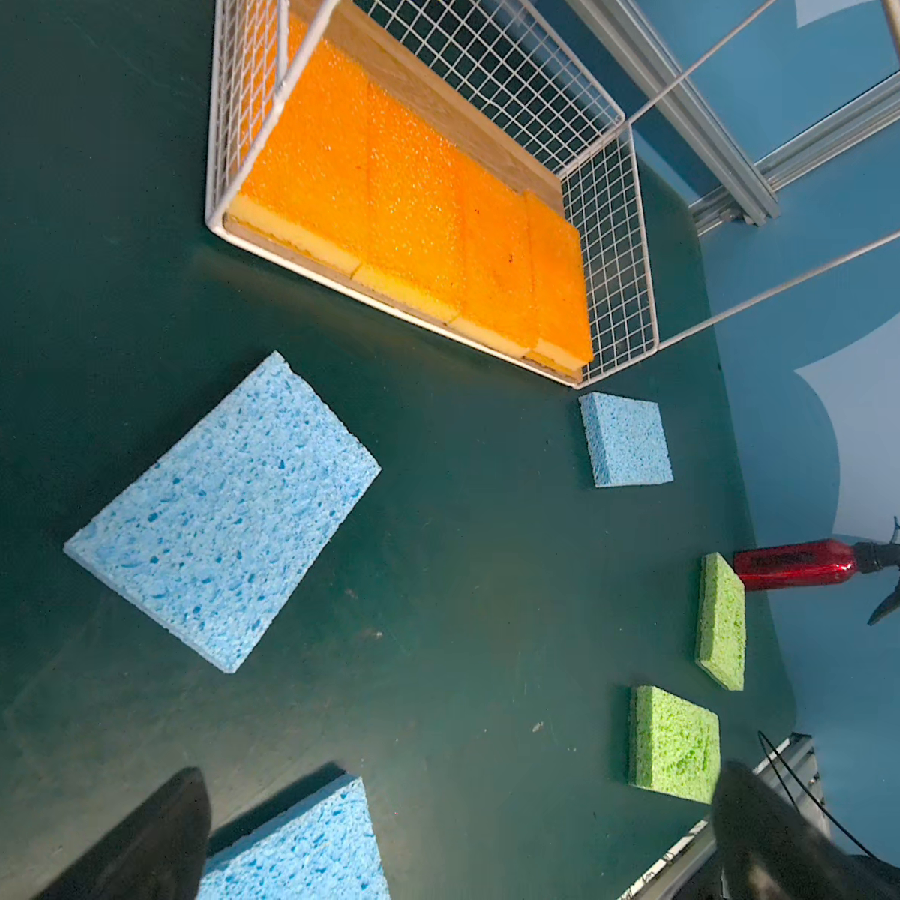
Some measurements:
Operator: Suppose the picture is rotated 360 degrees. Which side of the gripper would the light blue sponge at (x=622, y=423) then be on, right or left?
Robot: right
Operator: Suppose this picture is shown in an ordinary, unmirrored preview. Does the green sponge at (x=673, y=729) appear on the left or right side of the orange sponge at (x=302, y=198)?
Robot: right
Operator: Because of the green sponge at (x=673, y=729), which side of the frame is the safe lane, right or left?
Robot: left
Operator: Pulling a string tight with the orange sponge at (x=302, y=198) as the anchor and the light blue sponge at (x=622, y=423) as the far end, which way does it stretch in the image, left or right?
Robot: right
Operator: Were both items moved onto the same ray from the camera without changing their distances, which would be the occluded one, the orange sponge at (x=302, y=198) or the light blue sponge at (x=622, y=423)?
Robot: the light blue sponge
